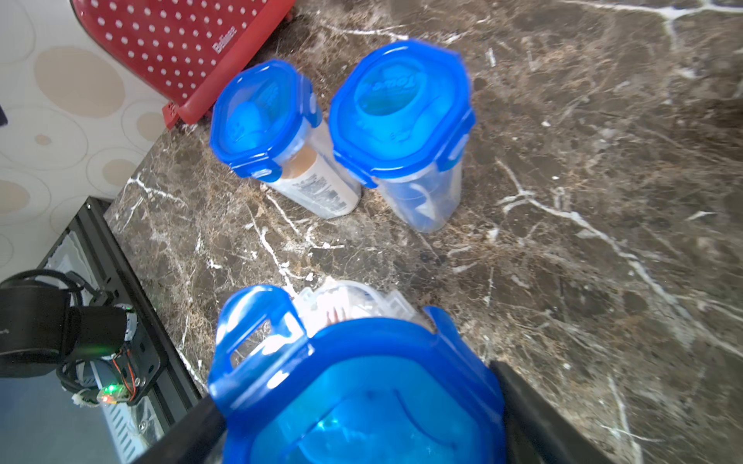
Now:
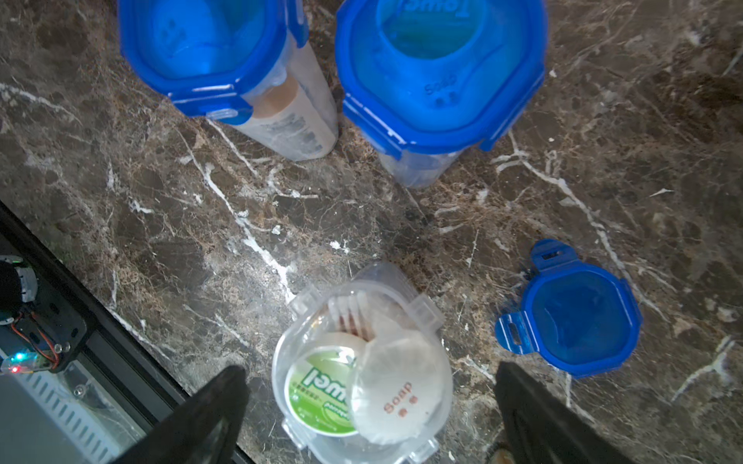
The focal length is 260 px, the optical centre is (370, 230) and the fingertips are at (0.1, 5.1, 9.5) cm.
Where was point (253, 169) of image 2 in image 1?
[295, 229]
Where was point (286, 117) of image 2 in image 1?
[309, 177]
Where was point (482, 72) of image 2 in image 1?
[427, 117]
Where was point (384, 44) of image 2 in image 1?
[359, 112]
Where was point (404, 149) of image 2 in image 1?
[373, 176]
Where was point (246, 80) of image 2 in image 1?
[275, 148]
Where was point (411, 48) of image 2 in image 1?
[377, 111]
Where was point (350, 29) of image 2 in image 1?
[338, 108]
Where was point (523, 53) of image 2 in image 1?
[453, 98]
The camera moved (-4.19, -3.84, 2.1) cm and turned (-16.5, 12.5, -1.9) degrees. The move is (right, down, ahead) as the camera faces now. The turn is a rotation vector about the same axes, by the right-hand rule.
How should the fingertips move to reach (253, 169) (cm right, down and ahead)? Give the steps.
Match in image 1: (295, 229)
Lens distortion: small
With the camera's turn undone = (295, 229) rotated by (16.5, -12.5, 1.9) degrees = (224, 144)
Disparity in x = 224 − 253 = -29 px
Pixels from centre = 224 − 370 = -146 px
Depth = (focal length × move right − pixels from centre × move ahead) / disparity = (260 × (-4.19) − (-146) × 2.1) / (-29) = (-1089.4 − (-306.6)) / (-29) = -782.8 / (-29) = 27.0 cm
Right of the camera ≈ -12.1 cm
Down from the camera ≈ -5.9 cm
From the fingertips = (right, down, depth) − fingertips = (-12.1, -5.9, 27.0) − (0.1, 5.1, 9.5) = (-12.2, -11.0, 17.5) cm
Between the fingers? no
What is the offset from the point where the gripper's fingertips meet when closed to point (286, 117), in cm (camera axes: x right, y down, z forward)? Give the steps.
Match in image 1: (309, 177)
Lens distortion: small
With the camera's turn undone = (309, 177) rotated by (16.5, -12.5, 1.9) degrees = (237, 79)
Disparity in x = 237 − 286 = -49 px
Pixels from centre = 237 − 370 = -133 px
Depth = (focal length × move right − pixels from centre × move ahead) / disparity = (260 × (-4.19) − (-133) × 2.1) / (-49) = (-1089.4 − (-279.3)) / (-49) = -810.1 / (-49) = 16.5 cm
Right of the camera ≈ -5.4 cm
Down from the camera ≈ -6.7 cm
From the fingertips = (right, down, depth) − fingertips = (-5.4, -6.7, 16.5) − (0.1, 5.1, 9.5) = (-5.5, -11.8, 7.0) cm
Between the fingers? no
